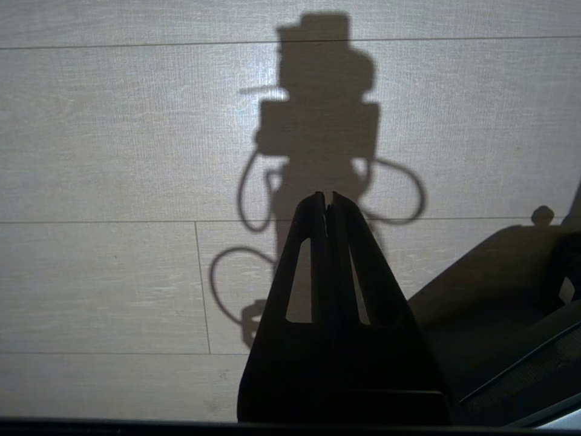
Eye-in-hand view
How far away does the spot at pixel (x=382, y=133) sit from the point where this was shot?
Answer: Looks like 17.1 inches.
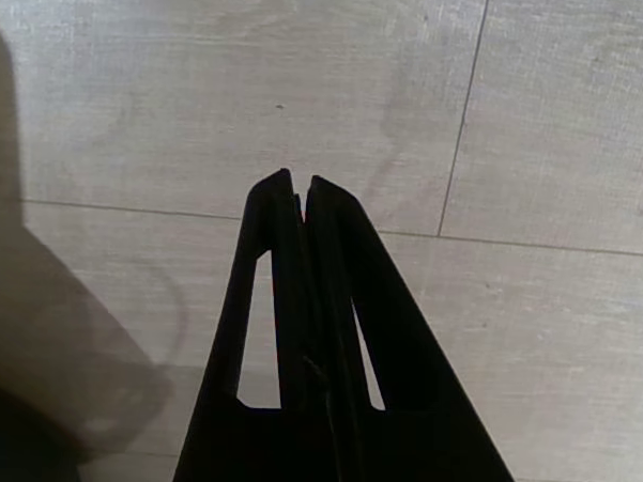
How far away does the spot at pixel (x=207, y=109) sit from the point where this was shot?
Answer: Looks like 16.7 inches.
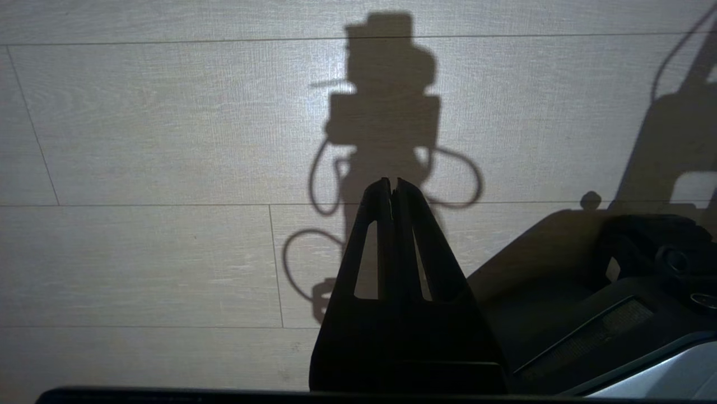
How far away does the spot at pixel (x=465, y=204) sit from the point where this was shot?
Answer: Looks like 18.4 inches.
